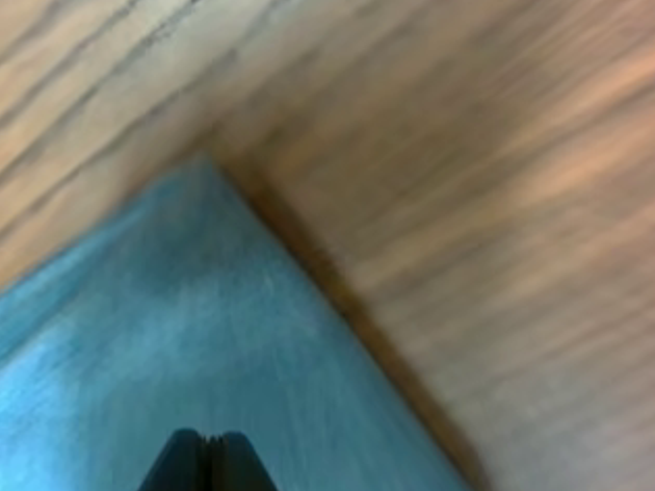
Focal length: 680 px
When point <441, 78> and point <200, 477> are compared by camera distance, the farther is point <441, 78>.
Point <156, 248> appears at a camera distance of fourteen centimetres.
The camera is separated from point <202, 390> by fifteen centimetres.
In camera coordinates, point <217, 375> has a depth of fifteen centimetres.
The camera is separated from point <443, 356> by fifteen centimetres.
